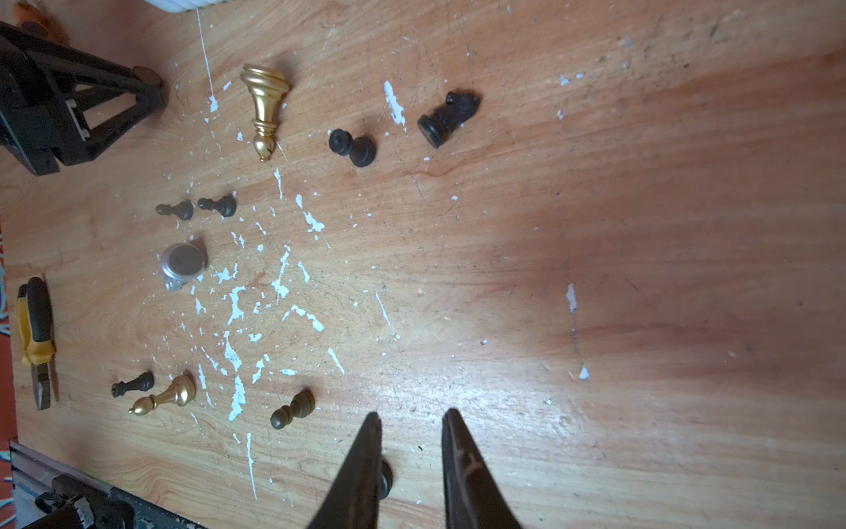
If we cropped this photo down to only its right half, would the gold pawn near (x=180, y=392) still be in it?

No.

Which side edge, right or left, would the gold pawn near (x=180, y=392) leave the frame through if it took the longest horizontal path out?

Right.

